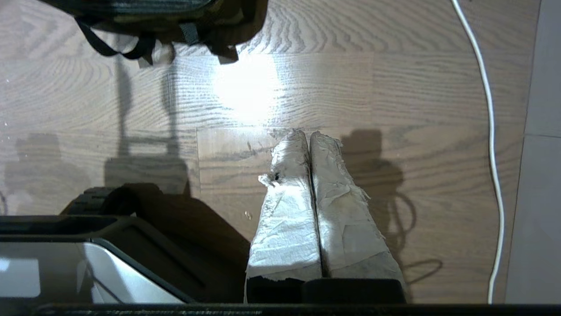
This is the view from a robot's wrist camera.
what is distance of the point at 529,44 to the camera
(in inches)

about 19.4in

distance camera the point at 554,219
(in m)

about 0.482m

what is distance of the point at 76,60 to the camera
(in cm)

about 53.4cm

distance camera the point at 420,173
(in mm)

about 542mm

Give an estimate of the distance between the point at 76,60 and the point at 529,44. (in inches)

about 32.1in

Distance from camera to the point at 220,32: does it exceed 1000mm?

no

